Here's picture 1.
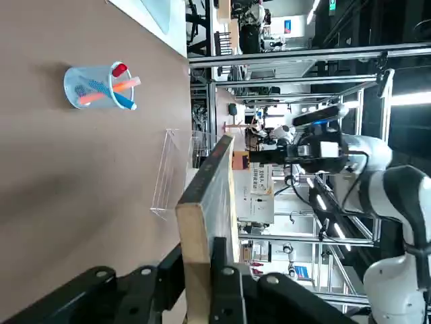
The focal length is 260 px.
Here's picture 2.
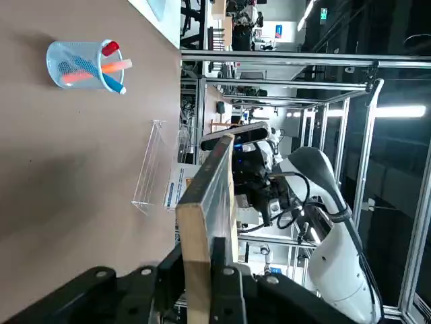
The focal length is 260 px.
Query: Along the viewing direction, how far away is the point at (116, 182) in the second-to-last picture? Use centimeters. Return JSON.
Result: {"value_cm": 66.9}
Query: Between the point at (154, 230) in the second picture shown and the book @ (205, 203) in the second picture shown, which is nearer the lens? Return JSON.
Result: {"value": "book @ (205, 203) in the second picture shown"}
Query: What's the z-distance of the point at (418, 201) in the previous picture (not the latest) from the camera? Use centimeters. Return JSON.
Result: {"value_cm": 43.1}
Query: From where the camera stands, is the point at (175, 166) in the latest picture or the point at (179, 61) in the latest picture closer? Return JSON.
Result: {"value": "point at (175, 166) in the latest picture"}
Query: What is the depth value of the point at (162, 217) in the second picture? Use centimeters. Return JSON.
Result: {"value_cm": 113.2}
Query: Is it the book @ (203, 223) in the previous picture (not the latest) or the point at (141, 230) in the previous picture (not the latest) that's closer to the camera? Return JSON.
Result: {"value": "book @ (203, 223) in the previous picture (not the latest)"}
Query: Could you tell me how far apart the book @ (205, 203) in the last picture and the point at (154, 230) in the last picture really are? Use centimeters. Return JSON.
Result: {"value_cm": 100.3}
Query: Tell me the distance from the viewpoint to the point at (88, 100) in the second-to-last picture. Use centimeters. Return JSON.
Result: {"value_cm": 52.0}
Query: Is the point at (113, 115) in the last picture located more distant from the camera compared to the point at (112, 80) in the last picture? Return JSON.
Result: {"value": true}
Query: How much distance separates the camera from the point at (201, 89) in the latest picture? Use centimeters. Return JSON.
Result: {"value_cm": 185.2}
